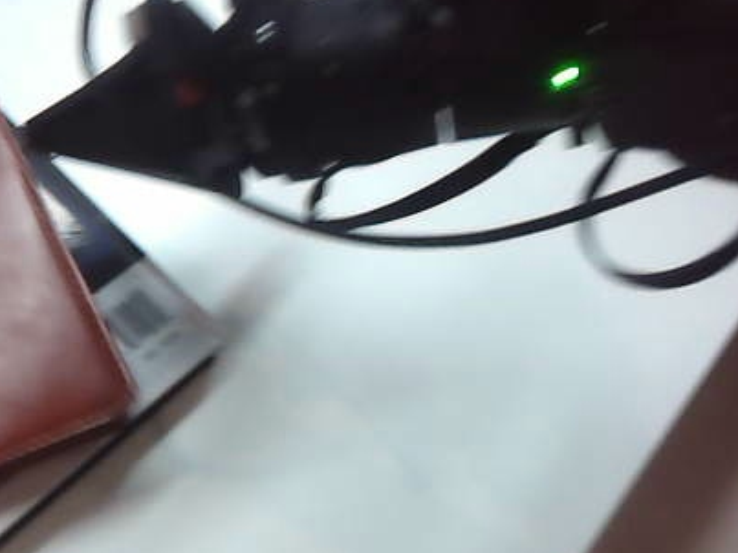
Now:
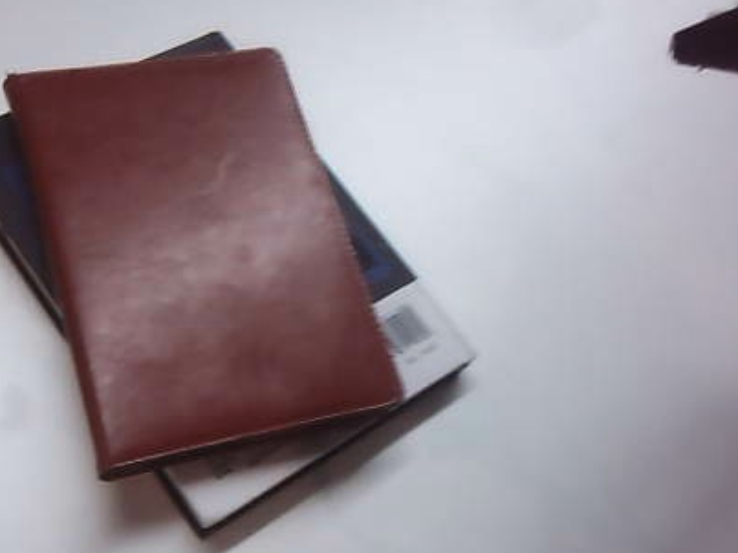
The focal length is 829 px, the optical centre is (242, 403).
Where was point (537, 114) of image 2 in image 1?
hidden
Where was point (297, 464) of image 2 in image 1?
[21, 507]
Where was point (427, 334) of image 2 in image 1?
[166, 320]
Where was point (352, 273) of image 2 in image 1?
[60, 258]
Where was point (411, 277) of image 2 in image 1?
[137, 253]
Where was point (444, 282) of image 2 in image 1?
[189, 249]
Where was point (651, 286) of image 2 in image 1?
[421, 221]
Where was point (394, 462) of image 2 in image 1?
[149, 475]
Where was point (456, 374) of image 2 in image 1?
[211, 361]
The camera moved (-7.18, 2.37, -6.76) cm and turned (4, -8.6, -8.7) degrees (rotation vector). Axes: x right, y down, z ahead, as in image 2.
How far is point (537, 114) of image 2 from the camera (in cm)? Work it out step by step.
Same point in image 1: hidden, so can't triangulate
Depth by eye ≈ 54.7 cm
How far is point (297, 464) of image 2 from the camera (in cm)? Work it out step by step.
Same point in image 1: (21, 507)
Lens distortion: small
With the camera's turn undone = (21, 507) rotated by (-4, 8.6, 8.7) degrees = (131, 538)
Disparity in x = 131 − 297 = -166 px
Pixels from centre = 131 − 242 = -111 px
Depth = (focal length × move right − pixels from centre × move ahead) / disparity = (829 × (-7.18) − (-111) × (-6.76)) / (-166) = (-5952.22 − 750.36) / (-166) = -6702.58 / (-166) = 40.4 cm
